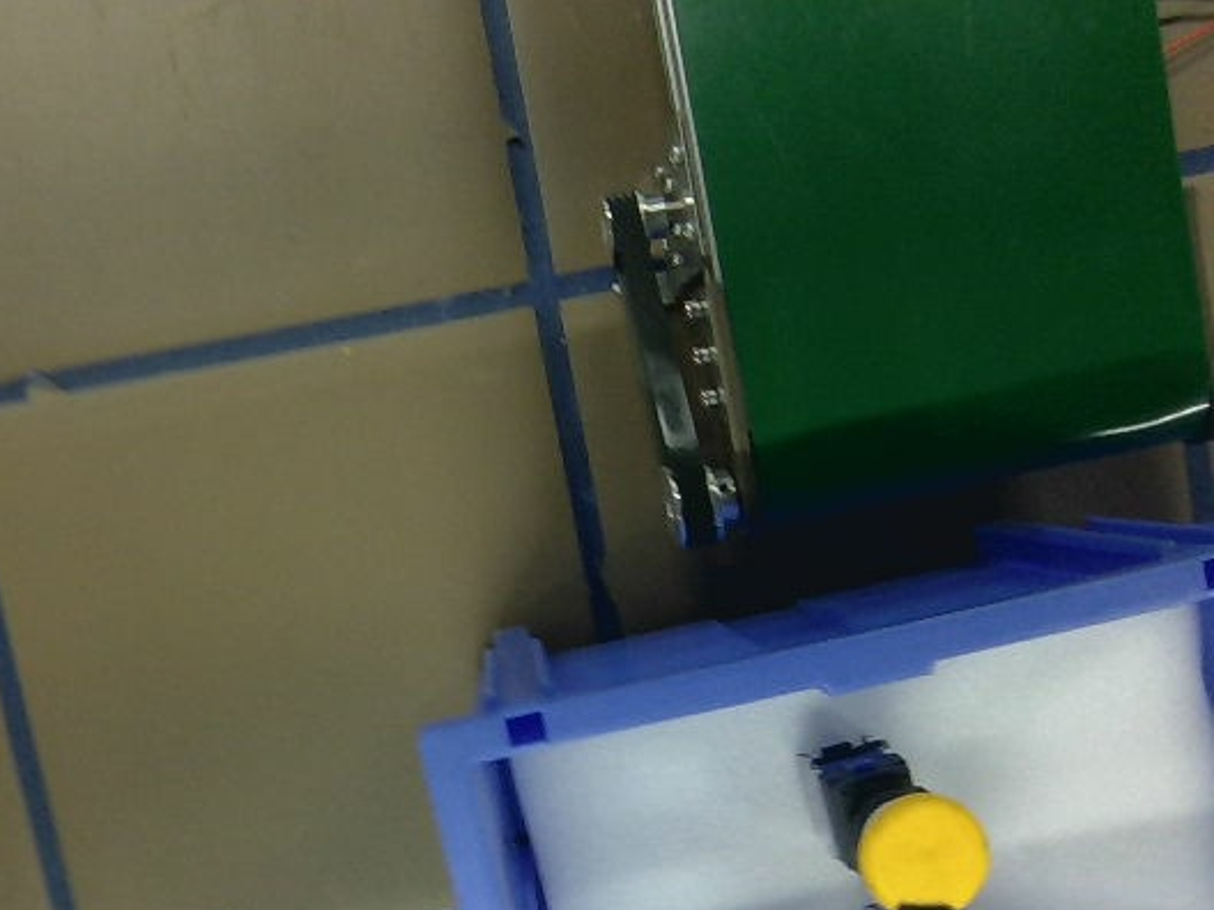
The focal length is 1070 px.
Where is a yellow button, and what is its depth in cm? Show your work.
Position in the image: (925, 849)
Opposite edges: (858, 851), (989, 851)
Apparent size = 989 - 858 = 131 px
True size ≈ 4.2 cm
Depth = focal length × true size / apparent size = 1070 × 4.2 / 131 = 34.3 cm
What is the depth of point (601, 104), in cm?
40.6
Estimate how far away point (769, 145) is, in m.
0.336
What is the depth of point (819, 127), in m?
0.336
